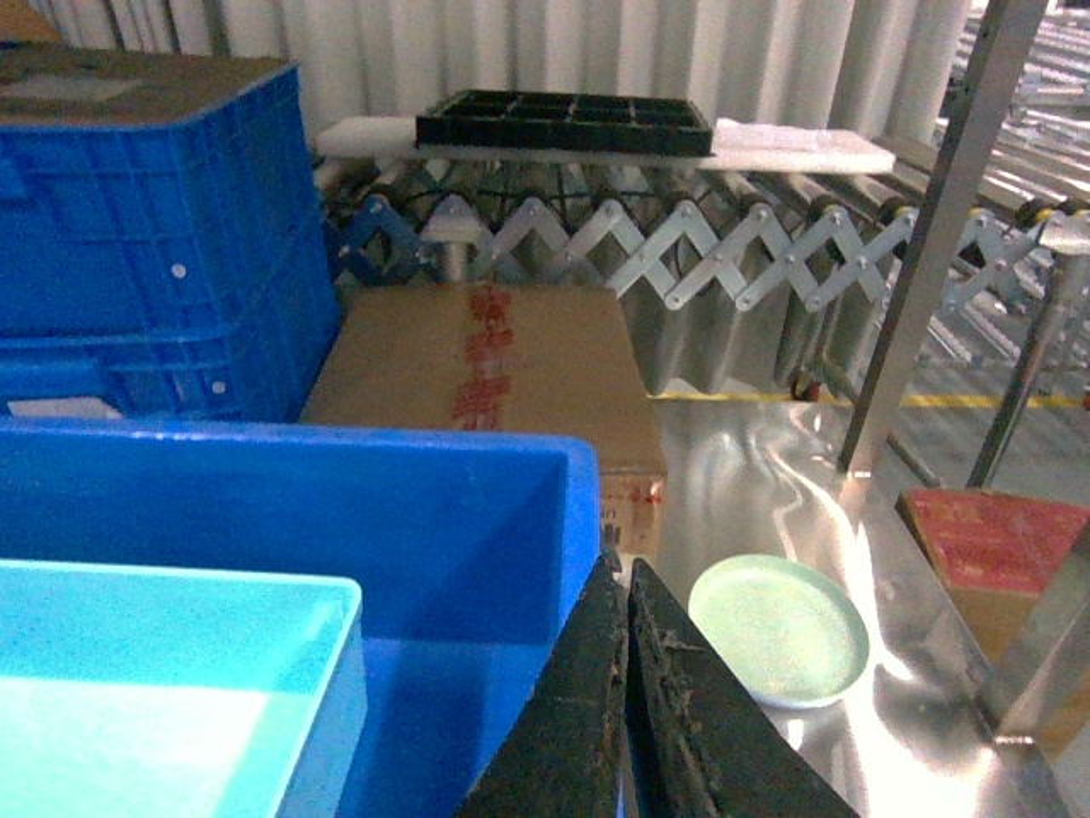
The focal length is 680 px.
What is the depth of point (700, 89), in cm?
141.3
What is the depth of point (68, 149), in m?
0.480
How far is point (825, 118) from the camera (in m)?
1.406
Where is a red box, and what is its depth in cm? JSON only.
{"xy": [995, 539], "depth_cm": 92.8}
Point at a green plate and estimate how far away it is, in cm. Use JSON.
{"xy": [780, 631], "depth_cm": 71.7}
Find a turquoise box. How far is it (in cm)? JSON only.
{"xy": [154, 682], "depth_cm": 44.0}
